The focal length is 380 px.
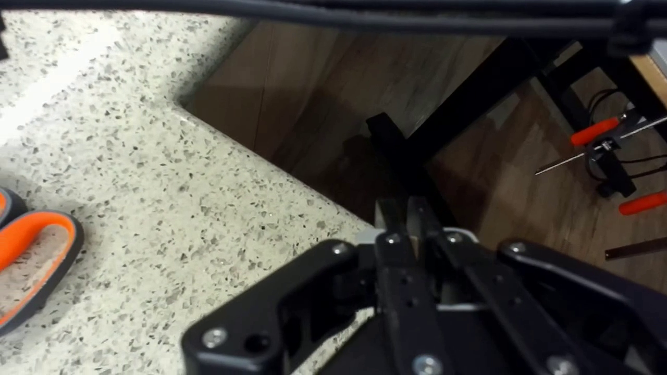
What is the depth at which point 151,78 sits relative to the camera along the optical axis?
24.9 cm

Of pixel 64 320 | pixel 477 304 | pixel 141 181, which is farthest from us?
pixel 141 181

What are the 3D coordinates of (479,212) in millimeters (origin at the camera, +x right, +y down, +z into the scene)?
(503, 84, 1340)

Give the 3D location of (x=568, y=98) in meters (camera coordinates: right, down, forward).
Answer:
(0.923, -0.359, 1.522)

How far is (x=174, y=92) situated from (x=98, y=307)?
0.453 ft

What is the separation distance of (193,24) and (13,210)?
6.33 inches

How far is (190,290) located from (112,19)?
0.613 ft

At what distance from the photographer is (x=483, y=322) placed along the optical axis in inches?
3.65

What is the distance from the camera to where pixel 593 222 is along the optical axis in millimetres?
1449

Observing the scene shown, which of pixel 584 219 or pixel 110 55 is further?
pixel 584 219

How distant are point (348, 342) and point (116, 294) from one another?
170mm

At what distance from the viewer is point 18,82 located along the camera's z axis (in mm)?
226

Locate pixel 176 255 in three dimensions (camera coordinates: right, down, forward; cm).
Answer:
(-9.1, 3.9, 21.9)

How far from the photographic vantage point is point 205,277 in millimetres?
219

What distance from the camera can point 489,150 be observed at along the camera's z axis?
1445mm

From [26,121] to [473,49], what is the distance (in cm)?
168.2

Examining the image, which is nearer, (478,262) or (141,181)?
(478,262)

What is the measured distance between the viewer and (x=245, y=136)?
612mm

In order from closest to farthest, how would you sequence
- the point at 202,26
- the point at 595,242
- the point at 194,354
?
the point at 194,354, the point at 202,26, the point at 595,242

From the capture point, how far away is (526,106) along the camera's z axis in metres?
1.568

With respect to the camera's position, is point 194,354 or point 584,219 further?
point 584,219

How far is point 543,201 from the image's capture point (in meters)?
1.426

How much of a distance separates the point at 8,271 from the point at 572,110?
175.0 cm
